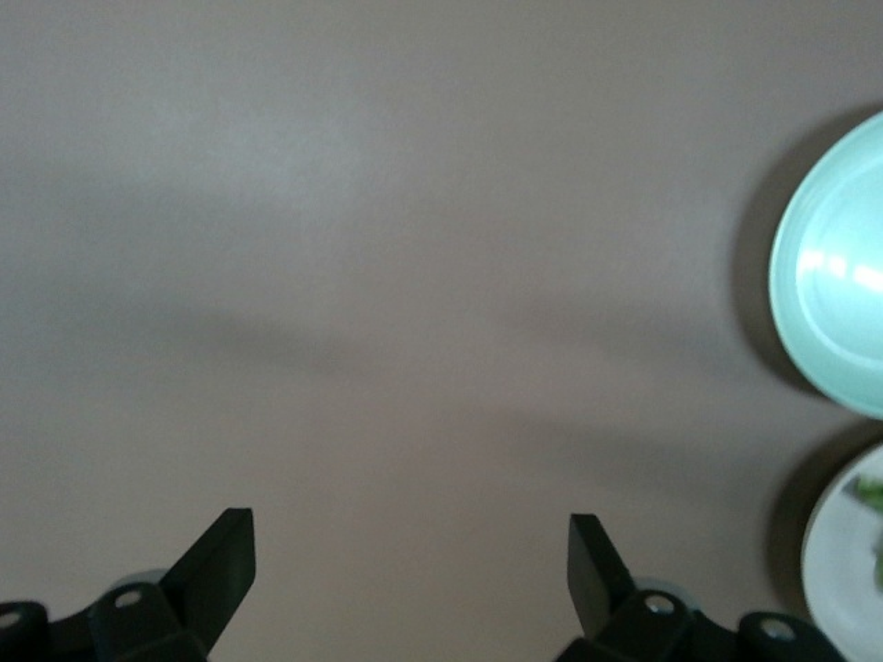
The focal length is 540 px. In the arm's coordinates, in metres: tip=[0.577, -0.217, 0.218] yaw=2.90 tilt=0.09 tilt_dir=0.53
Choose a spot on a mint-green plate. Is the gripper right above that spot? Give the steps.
Mint-green plate: pixel (825, 261)
Spot straight below the gripper: (451, 376)
Gap right in the image ≈ 0.245 m
Gap up in the image ≈ 0.079 m
Image right, in the arm's axes = (cos(yaw), sin(yaw)) = (cos(2.90), sin(2.90)) = (-0.971, 0.239)
Image up, in the arm's axes = (-sin(yaw), cos(yaw)) = (-0.239, -0.971)
Move = gap right × image right + gap up × image up = 0.245 × (-0.971, 0.239) + 0.079 × (-0.239, -0.971) = (-0.257, -0.018) m
New position = tip + move = (0.577, -0.217) + (-0.257, -0.018) = (0.320, -0.235) m
Distance to move = √((-0.257)² + (-0.018)²) = 0.258 m
Lined up (within 0.02 m)? 0.258 ≥ 0.02, so no
